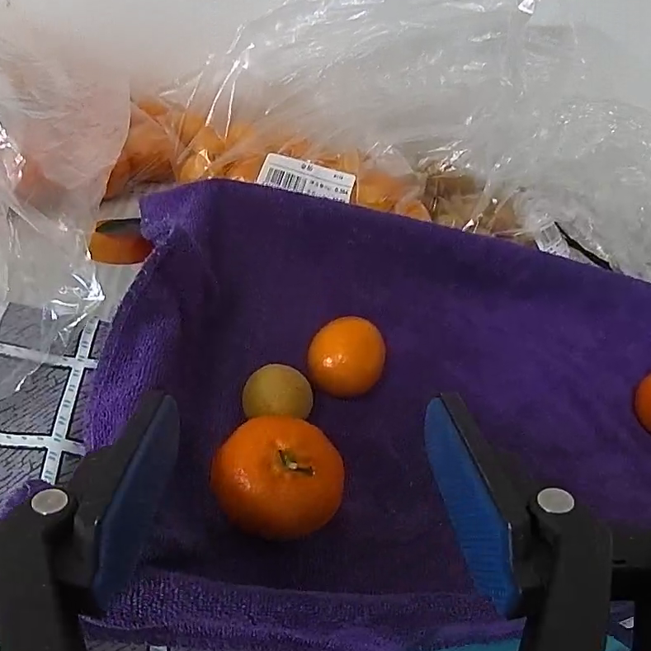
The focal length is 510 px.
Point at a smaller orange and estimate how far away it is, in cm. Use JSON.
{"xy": [346, 356], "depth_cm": 19.9}
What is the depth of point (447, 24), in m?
0.298
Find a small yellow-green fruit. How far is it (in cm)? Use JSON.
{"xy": [278, 390], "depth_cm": 17.9}
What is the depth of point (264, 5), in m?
0.329
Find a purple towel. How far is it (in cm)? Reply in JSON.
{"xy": [476, 327], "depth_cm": 27.1}
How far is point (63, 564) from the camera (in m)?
0.061
